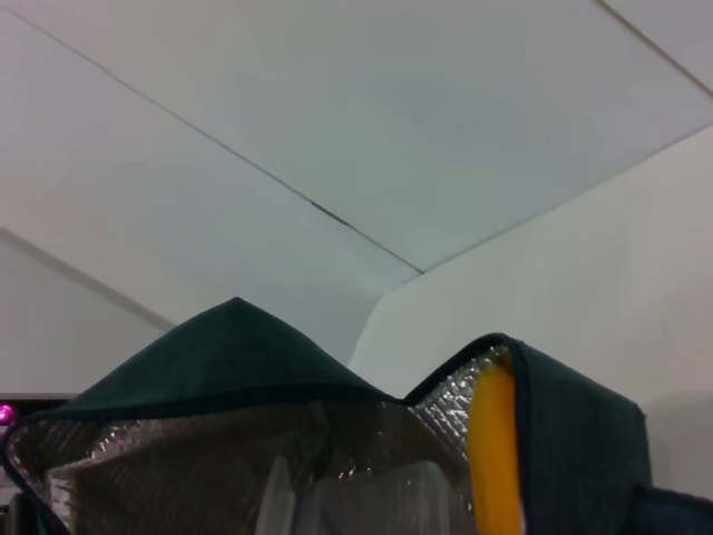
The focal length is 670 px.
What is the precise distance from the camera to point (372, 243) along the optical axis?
72.7 centimetres

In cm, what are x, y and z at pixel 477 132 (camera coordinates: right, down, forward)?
(8.7, -10.7, 52.2)

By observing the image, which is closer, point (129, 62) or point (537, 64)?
point (537, 64)

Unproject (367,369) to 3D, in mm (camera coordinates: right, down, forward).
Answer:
(3, 109, 737)

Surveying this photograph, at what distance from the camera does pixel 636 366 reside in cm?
36.3

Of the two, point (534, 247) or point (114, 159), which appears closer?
point (534, 247)

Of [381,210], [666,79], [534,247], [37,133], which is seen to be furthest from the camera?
[37,133]

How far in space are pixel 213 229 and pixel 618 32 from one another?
56.2 centimetres

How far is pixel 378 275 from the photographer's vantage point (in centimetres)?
78.2

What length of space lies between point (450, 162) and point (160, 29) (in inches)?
10.35

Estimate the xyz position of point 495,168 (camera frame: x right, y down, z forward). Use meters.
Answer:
(0.107, -0.082, 0.549)

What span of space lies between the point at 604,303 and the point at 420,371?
221mm

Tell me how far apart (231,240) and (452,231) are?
0.324m

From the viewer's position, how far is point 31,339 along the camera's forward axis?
130.4cm

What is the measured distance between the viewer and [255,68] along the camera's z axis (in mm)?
558

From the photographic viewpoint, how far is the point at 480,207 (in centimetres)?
60.0

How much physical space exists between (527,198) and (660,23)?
0.194 m

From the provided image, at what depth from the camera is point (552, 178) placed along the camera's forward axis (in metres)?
0.533

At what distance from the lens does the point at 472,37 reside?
45.1 centimetres

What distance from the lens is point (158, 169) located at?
766mm

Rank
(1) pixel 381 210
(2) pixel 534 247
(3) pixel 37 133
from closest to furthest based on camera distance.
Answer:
1. (2) pixel 534 247
2. (1) pixel 381 210
3. (3) pixel 37 133

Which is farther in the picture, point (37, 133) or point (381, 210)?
point (37, 133)

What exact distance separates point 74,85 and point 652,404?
0.608m
